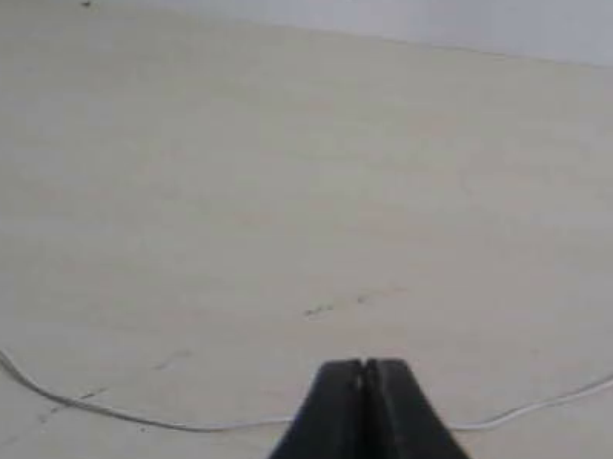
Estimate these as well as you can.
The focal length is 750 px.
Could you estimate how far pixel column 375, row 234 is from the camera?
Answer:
~17.1 in.
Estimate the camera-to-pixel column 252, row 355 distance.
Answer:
~14.0 in.
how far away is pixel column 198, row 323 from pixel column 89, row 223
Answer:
~3.9 in.
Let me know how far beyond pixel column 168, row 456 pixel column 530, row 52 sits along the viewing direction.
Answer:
~13.3 in.
